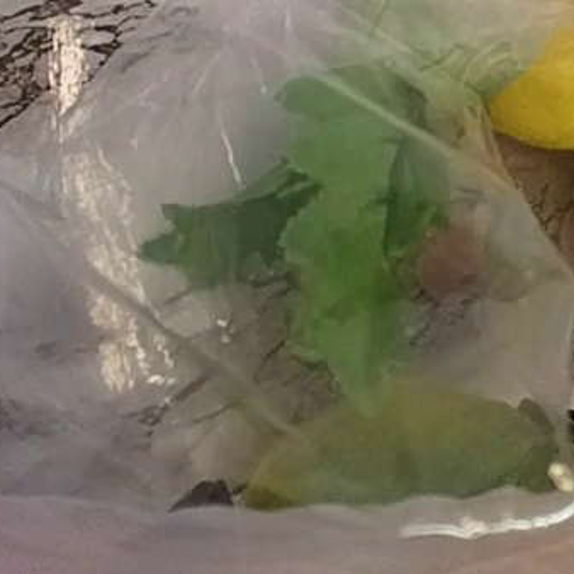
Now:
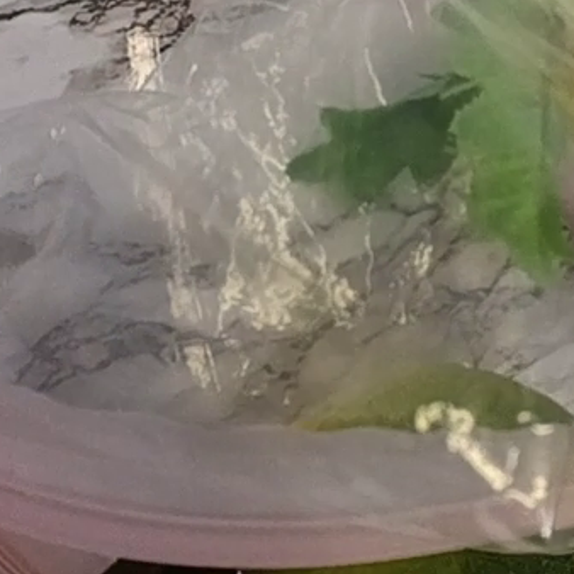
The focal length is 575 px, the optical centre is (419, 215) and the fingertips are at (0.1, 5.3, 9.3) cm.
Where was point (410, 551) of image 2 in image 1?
out of view
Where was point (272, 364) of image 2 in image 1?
[123, 437]
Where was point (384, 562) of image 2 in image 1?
out of view
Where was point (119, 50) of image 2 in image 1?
out of view
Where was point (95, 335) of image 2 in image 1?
out of view
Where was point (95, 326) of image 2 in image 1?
out of view
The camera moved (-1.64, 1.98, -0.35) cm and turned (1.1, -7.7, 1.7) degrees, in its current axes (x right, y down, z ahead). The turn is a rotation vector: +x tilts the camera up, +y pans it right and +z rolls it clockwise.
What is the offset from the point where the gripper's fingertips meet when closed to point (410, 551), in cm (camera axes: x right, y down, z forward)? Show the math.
Same point in image 1: out of view, so can't triangulate
Depth ≈ 7.4 cm
Right of the camera ≈ -0.1 cm
Down from the camera ≈ 4.9 cm
From the fingertips = (right, down, depth) − fingertips = (-0.1, 4.9, 7.4) − (0.1, 5.3, 9.3) = (-0.2, -0.4, -1.9) cm
Between the fingers? maybe
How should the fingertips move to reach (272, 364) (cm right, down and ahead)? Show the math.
Same point in image 1: (123, 437)
Lens distortion: too large to triangulate
Depth ≈ 11.4 cm
Right of the camera ≈ -3.1 cm
Down from the camera ≈ 3.1 cm
From the fingertips = (right, down, depth) − fingertips = (-3.1, 3.1, 11.4) − (0.1, 5.3, 9.3) = (-3.2, -2.2, 2.1) cm
Between the fingers? no
